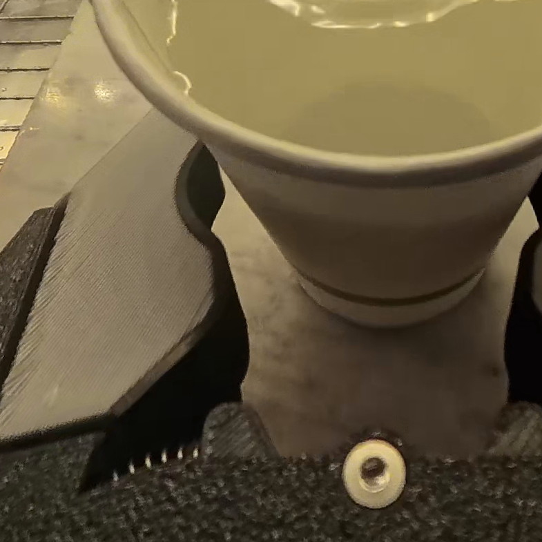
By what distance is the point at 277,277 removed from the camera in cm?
17.4

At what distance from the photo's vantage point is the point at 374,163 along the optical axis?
59 mm

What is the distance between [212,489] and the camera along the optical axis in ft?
0.196

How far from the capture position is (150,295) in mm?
81

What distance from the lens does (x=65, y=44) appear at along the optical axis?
23.1 cm

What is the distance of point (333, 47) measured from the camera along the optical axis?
0.111 metres
